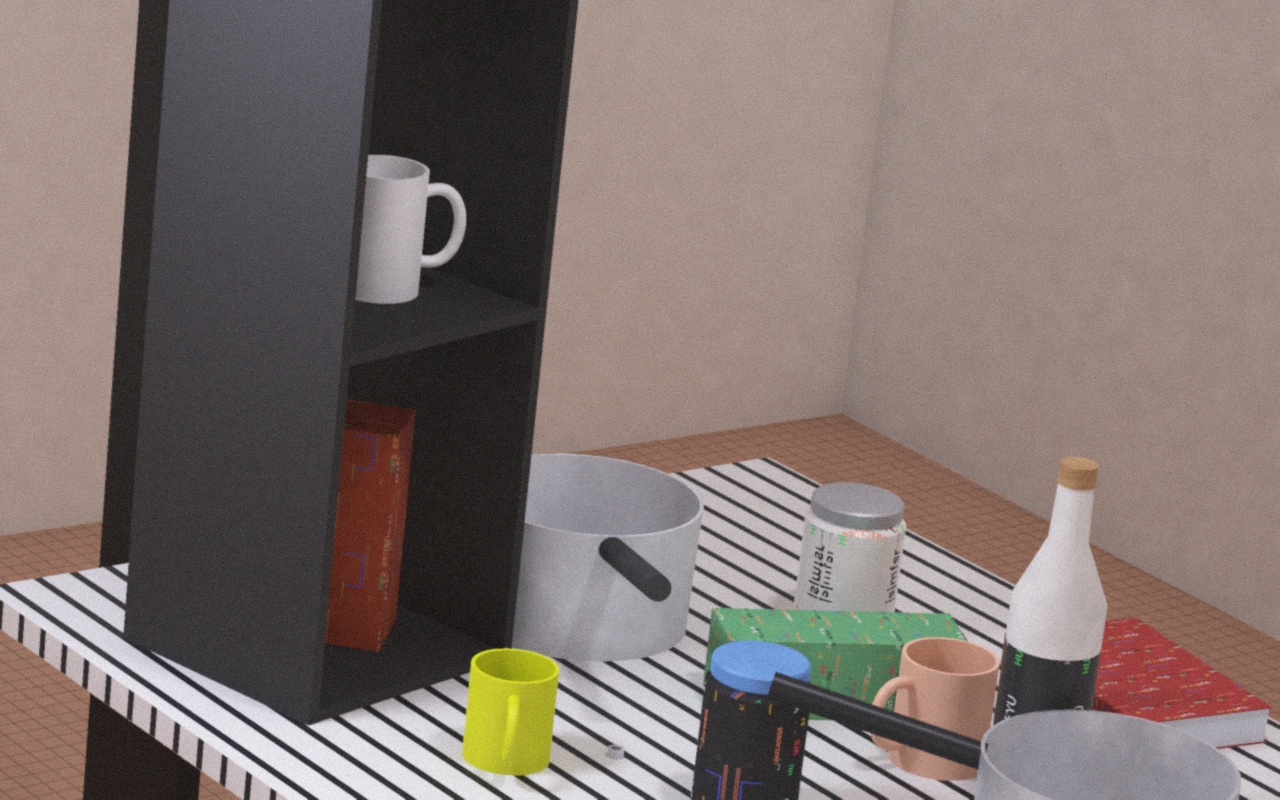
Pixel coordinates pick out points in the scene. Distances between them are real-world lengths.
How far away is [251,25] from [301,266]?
0.19 meters

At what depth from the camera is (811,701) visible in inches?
133.95

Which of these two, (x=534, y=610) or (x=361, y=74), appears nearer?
(x=361, y=74)

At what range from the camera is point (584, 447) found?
705.8cm

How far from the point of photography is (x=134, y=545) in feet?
12.10

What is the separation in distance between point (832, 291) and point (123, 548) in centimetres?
234.8

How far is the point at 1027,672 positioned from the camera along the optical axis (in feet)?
11.47

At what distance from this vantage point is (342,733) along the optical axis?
11.739 feet

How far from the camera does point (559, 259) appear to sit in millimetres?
6903

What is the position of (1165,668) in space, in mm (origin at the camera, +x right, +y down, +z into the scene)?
(450, 230, 3812)

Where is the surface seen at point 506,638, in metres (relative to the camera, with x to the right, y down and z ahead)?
(-0.113, 0.201, 3.749)

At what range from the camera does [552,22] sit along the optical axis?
3.58m

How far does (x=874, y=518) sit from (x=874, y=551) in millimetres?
30

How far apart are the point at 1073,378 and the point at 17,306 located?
5.441ft

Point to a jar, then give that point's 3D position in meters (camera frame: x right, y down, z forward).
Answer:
(851, 549), at (0.182, 0.129, 3.824)

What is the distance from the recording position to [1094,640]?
3.49 metres

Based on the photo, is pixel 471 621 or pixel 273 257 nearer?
pixel 273 257

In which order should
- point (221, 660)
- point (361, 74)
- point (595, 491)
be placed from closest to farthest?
point (361, 74)
point (221, 660)
point (595, 491)
